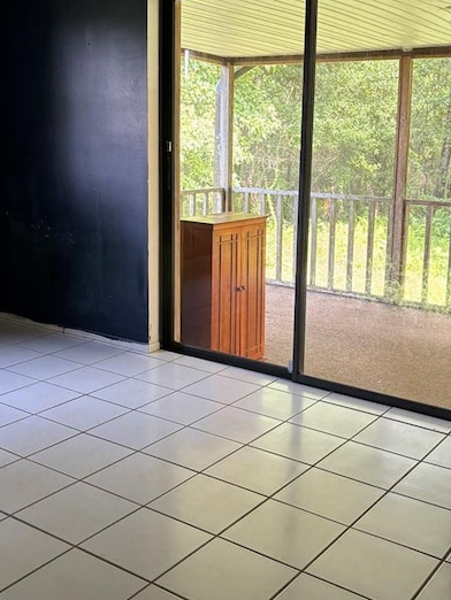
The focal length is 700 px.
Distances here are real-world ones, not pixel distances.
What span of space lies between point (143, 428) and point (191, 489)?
0.58 meters

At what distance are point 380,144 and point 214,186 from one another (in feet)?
3.54

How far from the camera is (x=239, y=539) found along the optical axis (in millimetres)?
2264

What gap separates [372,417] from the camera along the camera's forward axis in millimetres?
3242

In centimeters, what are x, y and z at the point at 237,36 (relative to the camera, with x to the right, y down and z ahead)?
(7, -160, 419)

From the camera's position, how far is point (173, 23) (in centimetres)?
383

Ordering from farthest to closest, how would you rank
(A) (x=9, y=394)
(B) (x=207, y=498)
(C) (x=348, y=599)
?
(A) (x=9, y=394), (B) (x=207, y=498), (C) (x=348, y=599)

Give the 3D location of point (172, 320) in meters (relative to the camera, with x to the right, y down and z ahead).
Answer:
(-0.32, 0.12, 4.18)

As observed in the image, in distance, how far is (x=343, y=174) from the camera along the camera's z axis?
13.7 feet

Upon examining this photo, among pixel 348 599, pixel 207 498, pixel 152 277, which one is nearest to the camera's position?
pixel 348 599

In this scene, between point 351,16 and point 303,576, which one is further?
point 351,16

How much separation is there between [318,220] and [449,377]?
123 centimetres

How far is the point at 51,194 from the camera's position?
438 centimetres

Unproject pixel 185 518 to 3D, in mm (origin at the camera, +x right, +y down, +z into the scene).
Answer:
(-131, 722, 2373)

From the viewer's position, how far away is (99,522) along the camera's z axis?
2.35 meters

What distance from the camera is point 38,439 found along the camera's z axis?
2963mm

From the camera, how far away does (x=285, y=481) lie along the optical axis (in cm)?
264

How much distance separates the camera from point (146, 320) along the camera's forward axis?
4124mm

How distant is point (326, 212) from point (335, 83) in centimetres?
80

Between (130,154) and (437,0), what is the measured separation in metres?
1.93

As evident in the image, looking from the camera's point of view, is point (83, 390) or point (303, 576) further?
point (83, 390)

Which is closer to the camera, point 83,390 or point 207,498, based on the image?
point 207,498

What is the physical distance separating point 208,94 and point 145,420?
2.10 meters
